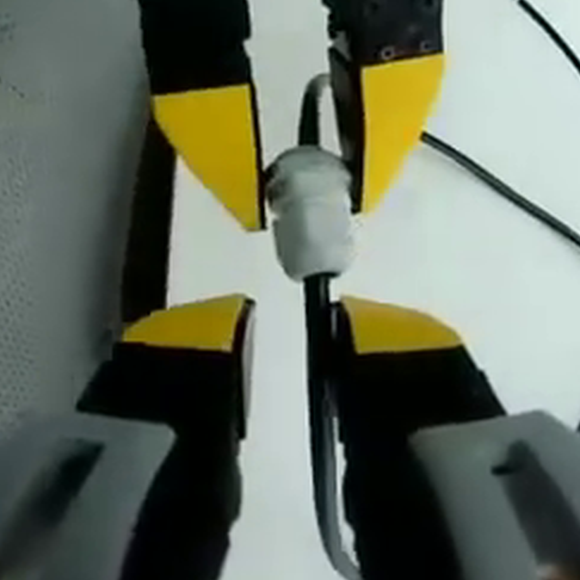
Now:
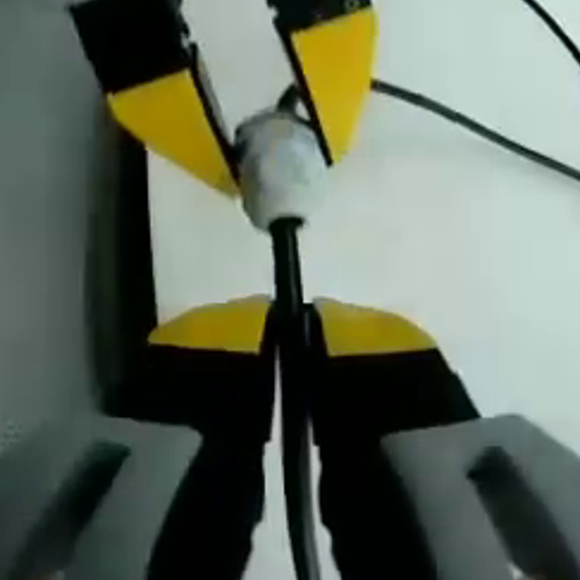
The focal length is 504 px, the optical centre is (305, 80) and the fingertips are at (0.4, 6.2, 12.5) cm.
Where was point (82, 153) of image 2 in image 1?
[111, 144]
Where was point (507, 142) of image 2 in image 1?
[527, 204]
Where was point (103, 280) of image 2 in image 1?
[114, 281]
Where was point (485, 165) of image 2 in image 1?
[501, 227]
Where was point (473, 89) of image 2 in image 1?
[501, 145]
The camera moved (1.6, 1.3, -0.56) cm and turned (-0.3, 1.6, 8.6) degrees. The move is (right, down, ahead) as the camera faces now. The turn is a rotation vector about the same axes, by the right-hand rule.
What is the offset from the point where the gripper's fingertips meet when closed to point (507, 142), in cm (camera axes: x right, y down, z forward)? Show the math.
Same point in image 1: (527, 204)
Lens distortion: too large to triangulate
Depth by eye ≈ 30.0 cm
Right of the camera ≈ 12.8 cm
Down from the camera ≈ 3.9 cm
From the fingertips = (right, down, depth) - fingertips = (12.8, 3.9, 30.0) - (0.4, 6.2, 12.5) = (12.4, -2.3, 17.5) cm
Is that point where the fingertips would close? no
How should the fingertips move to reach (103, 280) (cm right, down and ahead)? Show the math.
Same point in image 1: (114, 281)
Lens distortion: too large to triangulate
Depth by eye ≈ 19.8 cm
Right of the camera ≈ -8.9 cm
Down from the camera ≈ 8.9 cm
From the fingertips = (right, down, depth) - fingertips = (-8.9, 8.9, 19.8) - (0.4, 6.2, 12.5) = (-9.3, 2.7, 7.3) cm
Is that point where the fingertips would close? no
